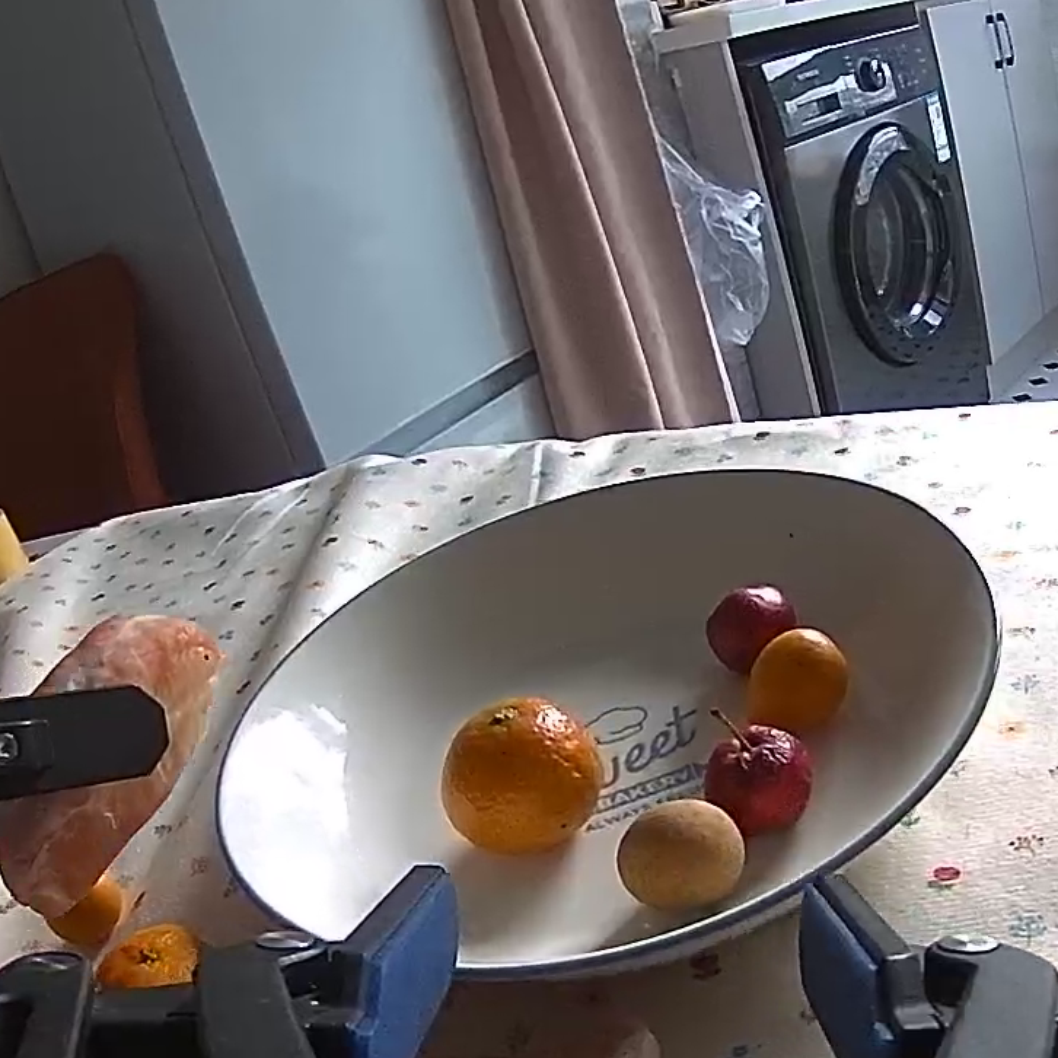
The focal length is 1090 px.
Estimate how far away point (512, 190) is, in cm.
117.1
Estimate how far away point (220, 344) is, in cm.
105.5
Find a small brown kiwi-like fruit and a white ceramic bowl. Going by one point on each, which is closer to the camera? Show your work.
Small brown kiwi-like fruit: pixel (684, 851), depth: about 22.6 cm
White ceramic bowl: pixel (579, 601), depth: about 34.5 cm
Comparison: 22.6 < 34.5
Answer: small brown kiwi-like fruit
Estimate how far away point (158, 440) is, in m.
1.24
